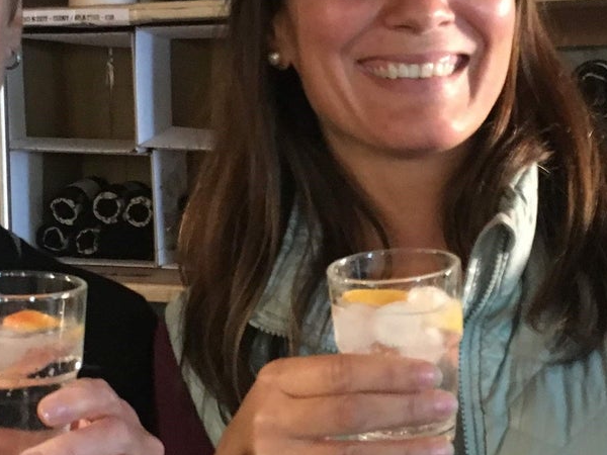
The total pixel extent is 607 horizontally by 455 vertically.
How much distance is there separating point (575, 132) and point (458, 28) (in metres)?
0.25

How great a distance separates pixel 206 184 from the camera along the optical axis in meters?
1.70

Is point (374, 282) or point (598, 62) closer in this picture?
point (374, 282)

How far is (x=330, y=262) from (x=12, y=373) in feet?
2.02

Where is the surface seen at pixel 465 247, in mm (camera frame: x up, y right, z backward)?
(-28, 234, -1520)

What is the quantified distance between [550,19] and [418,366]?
2.17m

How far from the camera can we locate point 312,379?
1065mm

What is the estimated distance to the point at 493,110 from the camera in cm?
160

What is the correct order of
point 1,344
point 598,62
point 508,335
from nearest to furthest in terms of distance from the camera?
point 1,344 → point 508,335 → point 598,62

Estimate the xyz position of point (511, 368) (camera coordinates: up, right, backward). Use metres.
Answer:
(-0.19, 0.27, -1.40)

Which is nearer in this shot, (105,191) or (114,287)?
(114,287)

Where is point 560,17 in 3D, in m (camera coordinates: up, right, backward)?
(0.62, 0.75, -3.07)

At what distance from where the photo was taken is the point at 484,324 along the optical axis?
4.69ft

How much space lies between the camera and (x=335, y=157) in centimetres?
162

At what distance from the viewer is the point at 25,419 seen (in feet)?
3.43

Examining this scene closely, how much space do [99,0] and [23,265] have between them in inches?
62.5

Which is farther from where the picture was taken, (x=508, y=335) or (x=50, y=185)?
(x=50, y=185)

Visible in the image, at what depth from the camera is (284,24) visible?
1.60m

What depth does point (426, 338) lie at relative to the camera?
3.52ft

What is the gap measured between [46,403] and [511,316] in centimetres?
69

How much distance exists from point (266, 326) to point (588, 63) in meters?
1.87

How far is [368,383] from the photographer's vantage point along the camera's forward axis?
1033 millimetres

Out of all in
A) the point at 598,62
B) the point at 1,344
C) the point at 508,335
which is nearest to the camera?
the point at 1,344
